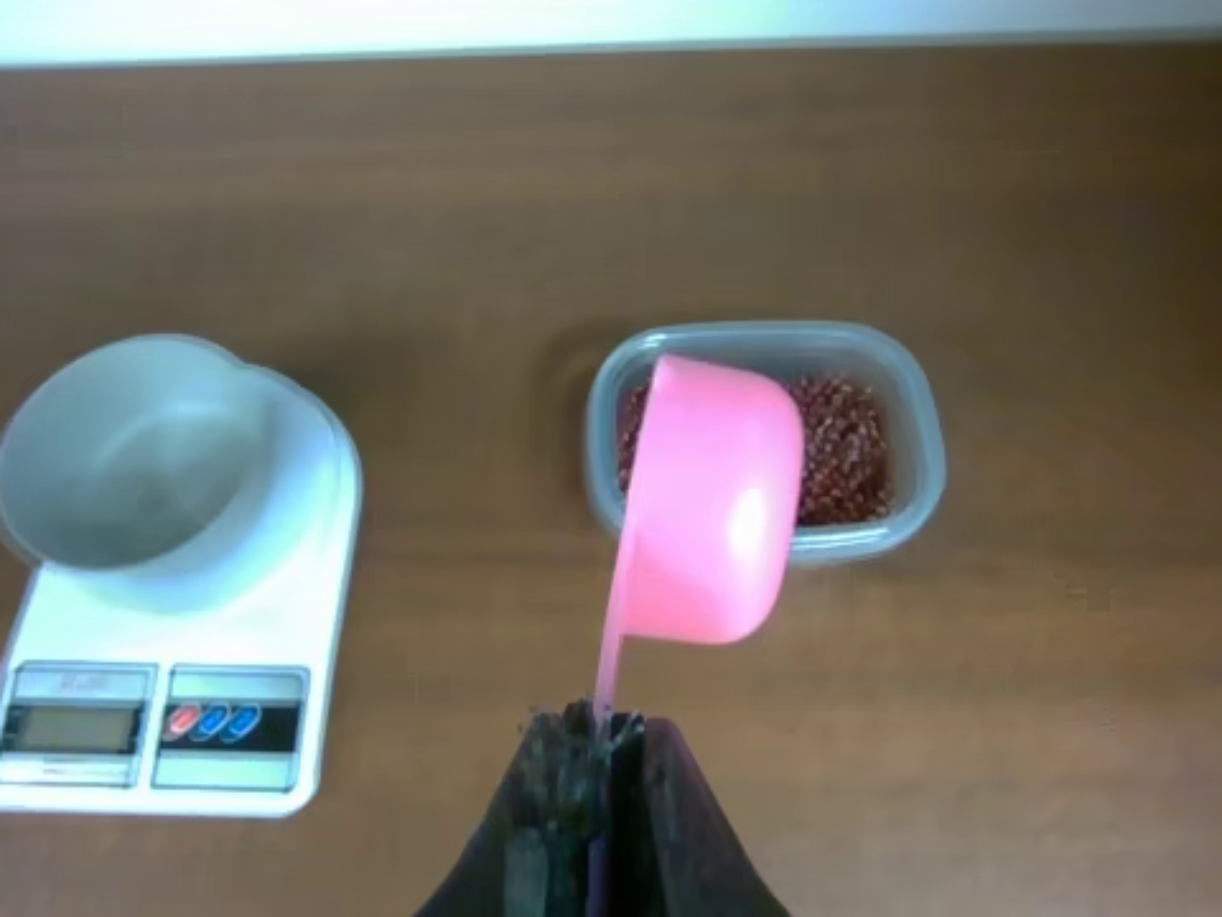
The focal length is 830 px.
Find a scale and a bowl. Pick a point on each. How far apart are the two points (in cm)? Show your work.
Scale: at (164, 676), depth: about 38.8 cm
Bowl: at (787, 352), depth: about 41.6 cm
Offset across the image: about 33.8 cm
Depth offset = 41.6 - 38.8 = 2.8 cm
Straight-line distance = sqrt(offset across the image^2 + depth offset^2) = sqrt(33.8^2 + 2.8^2) = 33.9 cm
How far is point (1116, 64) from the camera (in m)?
0.612
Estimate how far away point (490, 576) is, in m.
0.432
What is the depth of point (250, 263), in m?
0.528
